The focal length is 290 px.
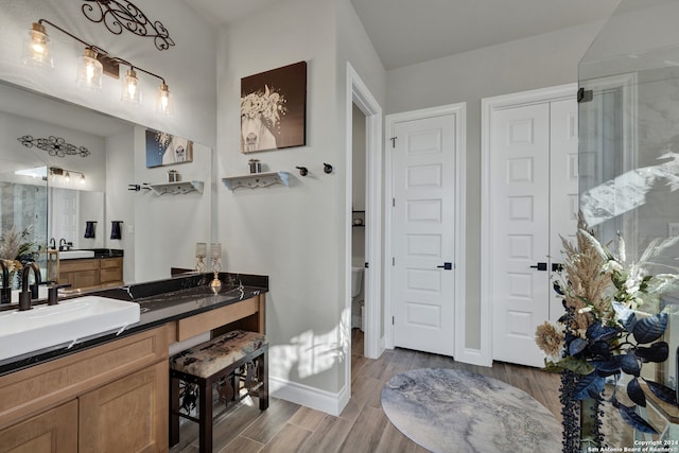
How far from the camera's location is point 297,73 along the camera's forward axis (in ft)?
6.88

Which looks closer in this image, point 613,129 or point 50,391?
point 50,391

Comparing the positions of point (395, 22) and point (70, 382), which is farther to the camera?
point (395, 22)

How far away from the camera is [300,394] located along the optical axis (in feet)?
6.87

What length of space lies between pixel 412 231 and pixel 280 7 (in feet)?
7.39

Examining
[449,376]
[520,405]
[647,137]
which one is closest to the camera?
[647,137]

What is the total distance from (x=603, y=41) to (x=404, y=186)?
1.73m

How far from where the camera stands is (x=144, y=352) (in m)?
1.43

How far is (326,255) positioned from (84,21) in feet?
6.36

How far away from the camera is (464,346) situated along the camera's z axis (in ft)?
9.21

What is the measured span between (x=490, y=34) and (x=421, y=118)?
0.88 m

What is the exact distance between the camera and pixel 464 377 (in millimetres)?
2512

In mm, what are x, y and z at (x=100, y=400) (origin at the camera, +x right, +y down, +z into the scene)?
(-1031, 750, 1249)

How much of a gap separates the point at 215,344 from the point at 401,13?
113 inches

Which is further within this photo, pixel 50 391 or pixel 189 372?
pixel 189 372

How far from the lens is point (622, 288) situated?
43.1 inches

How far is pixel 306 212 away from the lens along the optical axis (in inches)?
82.4

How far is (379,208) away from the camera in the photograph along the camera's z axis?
295 cm

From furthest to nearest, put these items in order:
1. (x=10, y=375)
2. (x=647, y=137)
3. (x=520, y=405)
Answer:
(x=520, y=405) > (x=647, y=137) > (x=10, y=375)

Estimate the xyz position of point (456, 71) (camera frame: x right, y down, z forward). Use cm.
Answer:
(116, -153, 287)

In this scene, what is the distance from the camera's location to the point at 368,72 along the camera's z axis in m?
2.64

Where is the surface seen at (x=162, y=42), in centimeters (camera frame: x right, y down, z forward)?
(-124, -129, 204)

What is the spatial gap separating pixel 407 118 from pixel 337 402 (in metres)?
2.67
